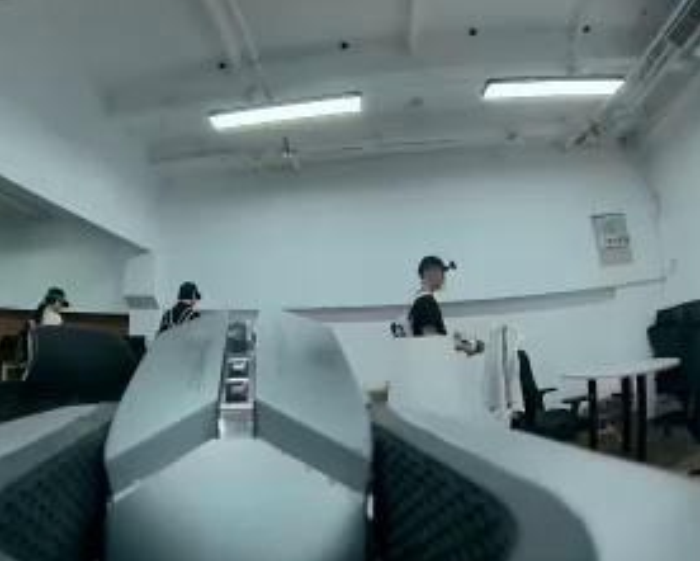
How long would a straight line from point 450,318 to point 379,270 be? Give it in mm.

909 millimetres.

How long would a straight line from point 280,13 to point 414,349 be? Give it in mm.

2891 millimetres.

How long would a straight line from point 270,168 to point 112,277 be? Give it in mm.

2380 millimetres.

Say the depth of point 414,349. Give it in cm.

76.0 centimetres.

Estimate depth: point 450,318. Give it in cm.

423.2 centimetres.

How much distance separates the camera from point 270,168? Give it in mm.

4381 millimetres.

